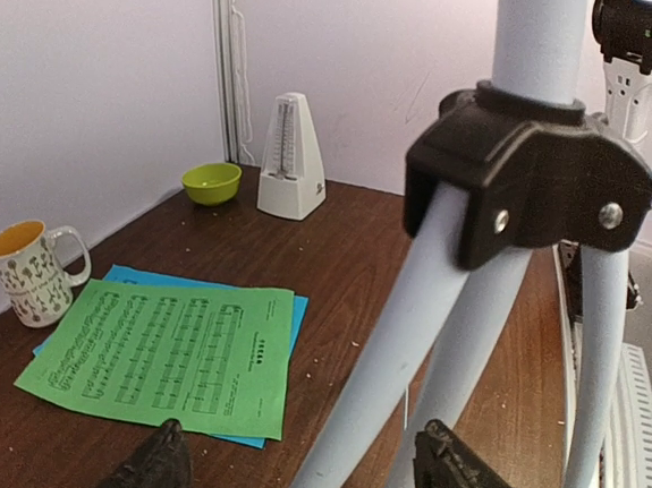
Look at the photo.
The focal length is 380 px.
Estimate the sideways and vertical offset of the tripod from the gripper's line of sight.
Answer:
About 3.7 cm to the right and 7.3 cm up.
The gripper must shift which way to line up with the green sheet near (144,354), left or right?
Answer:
The green sheet? left.
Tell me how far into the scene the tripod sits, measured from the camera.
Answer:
It's about 6.0 cm away.
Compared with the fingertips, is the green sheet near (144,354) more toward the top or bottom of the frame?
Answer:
The green sheet near (144,354) is closer to the top edge than the fingertips.
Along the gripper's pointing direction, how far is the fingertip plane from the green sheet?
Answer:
About 24.2 cm along the axis.
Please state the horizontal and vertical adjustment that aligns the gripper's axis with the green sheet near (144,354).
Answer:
To center the green sheet near (144,354) on the tool axis, the gripper moves 17.7 cm to the left and 18.8 cm down.
